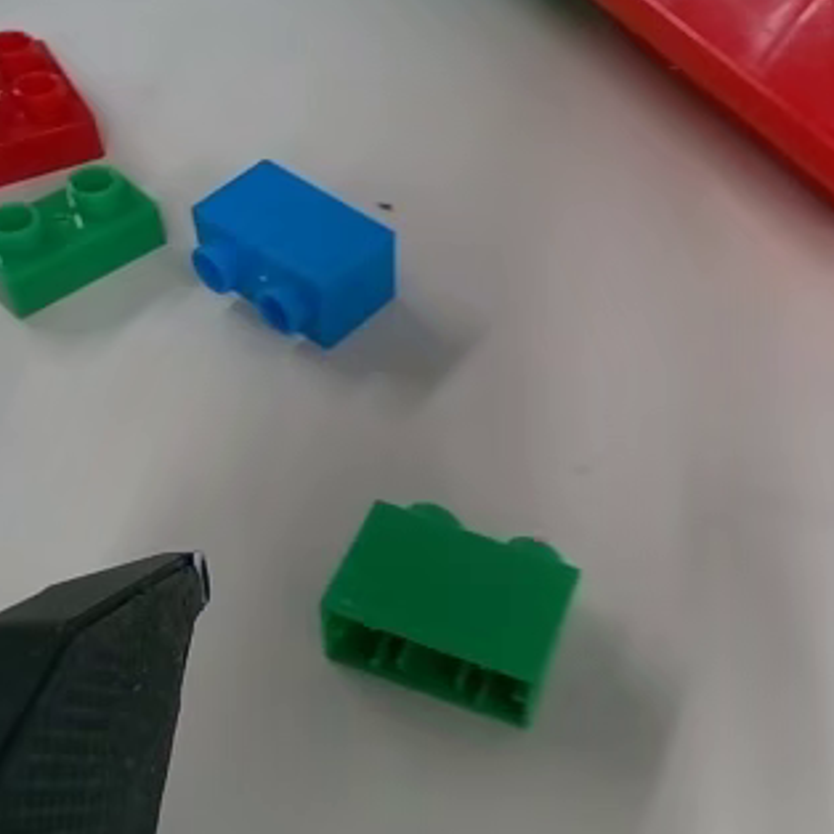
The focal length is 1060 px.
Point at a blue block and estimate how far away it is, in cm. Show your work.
Location: (282, 245)
Opposite edges: (197, 202), (382, 306)
Size in pixels = sqrt((382 - 197)^2 + (306 - 202)^2) = 212 px
Actual size: about 3.9 cm
Depth = focal length * actual size / size in pixels = 1060 * 3.9 / 212 = 19.5 cm
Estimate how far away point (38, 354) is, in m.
0.20
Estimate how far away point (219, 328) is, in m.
0.20
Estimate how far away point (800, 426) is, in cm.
19.7
